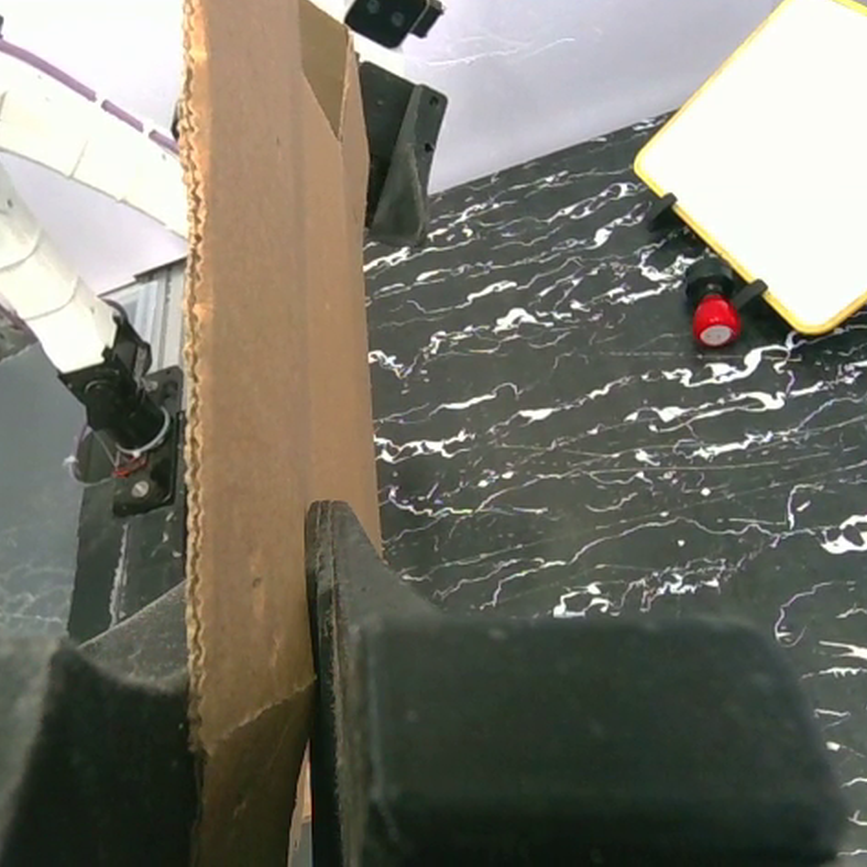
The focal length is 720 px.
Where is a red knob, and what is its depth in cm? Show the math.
Location: (717, 321)
Endpoints: (716, 296), (716, 347)
Apparent size = 347 - 296 = 51 px
Actual size ≈ 4.4 cm
Depth = focal length × actual size / apparent size = 720 × 4.4 / 51 = 62.1 cm
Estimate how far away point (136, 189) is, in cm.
53.4
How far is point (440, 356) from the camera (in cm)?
72.9
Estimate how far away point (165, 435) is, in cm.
77.9
